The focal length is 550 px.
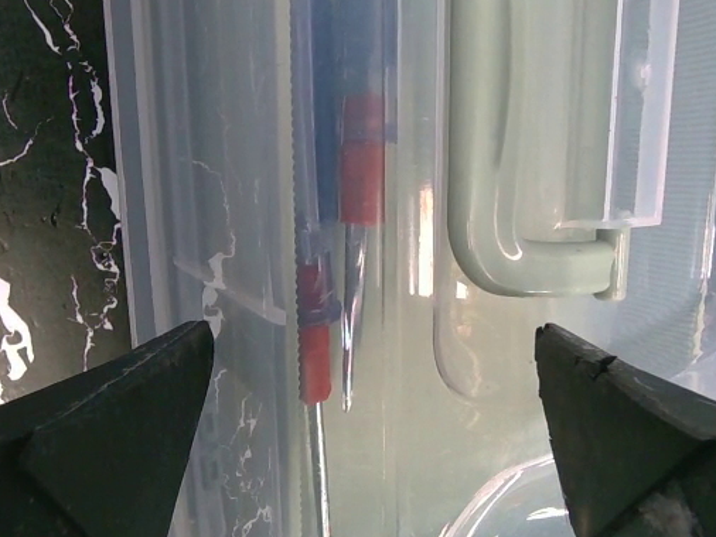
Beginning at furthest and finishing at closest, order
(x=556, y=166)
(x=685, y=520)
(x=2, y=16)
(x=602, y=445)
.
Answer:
1. (x=2, y=16)
2. (x=556, y=166)
3. (x=602, y=445)
4. (x=685, y=520)

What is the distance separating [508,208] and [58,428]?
0.332 feet

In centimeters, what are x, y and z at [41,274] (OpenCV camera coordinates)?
(-15.7, 0.3, 27.7)

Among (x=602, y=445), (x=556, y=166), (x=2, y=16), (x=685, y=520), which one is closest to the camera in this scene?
(x=685, y=520)

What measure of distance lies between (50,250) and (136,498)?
8.27 inches

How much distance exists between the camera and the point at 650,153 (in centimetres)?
14.6

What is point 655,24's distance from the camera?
5.48 inches

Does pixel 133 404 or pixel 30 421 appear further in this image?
pixel 133 404

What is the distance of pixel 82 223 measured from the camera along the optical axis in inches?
11.07

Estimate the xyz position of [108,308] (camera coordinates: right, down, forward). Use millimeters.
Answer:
(-131, 21, 293)

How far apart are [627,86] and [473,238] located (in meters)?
0.061

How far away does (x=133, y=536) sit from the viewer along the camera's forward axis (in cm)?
10.6

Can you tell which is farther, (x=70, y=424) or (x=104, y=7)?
(x=104, y=7)

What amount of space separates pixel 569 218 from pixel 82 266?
242 mm

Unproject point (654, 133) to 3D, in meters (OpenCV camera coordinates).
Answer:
(0.080, -0.037, 0.146)

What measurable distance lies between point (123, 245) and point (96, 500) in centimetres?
22.0

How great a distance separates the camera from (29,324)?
0.912 feet

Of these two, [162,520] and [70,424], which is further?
[162,520]

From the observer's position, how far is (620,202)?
0.479 feet

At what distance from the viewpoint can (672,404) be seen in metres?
0.088

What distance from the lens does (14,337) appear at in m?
0.276

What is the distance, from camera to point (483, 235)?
0.128 m
